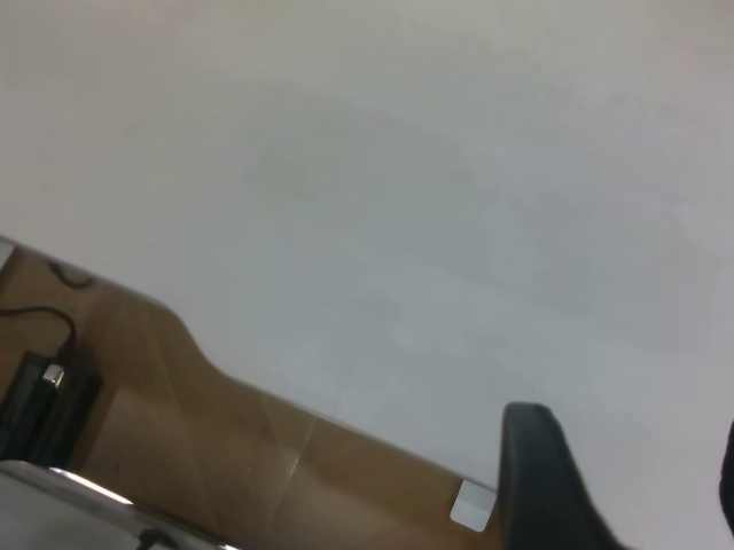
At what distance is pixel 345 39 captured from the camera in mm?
479

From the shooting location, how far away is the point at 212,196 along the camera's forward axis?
447 millimetres

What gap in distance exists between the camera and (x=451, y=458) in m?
0.398

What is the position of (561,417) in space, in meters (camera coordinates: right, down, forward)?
(0.115, 0.079, 0.403)

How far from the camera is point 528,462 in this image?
102 mm

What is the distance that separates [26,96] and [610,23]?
15.58 inches

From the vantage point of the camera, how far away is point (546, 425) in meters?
0.114

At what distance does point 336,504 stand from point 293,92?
3.115 feet

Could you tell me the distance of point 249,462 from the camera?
128.2cm

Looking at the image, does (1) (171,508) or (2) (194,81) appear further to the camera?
(1) (171,508)

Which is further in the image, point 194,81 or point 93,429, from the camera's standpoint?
point 93,429

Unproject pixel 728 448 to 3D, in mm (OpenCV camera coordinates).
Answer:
(207, 94, 396)

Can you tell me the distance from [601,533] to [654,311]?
1.199 ft

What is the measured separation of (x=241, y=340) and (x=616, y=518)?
23.4 centimetres

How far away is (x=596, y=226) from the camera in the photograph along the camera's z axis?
0.437 meters

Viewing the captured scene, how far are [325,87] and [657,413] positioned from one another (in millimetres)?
290

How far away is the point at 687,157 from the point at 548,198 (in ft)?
0.308

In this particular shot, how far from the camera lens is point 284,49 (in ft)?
1.566

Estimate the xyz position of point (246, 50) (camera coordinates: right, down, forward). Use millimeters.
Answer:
(-78, -157, 477)

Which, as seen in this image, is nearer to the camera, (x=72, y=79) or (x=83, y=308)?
(x=72, y=79)

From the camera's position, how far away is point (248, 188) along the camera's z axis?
44.8 centimetres
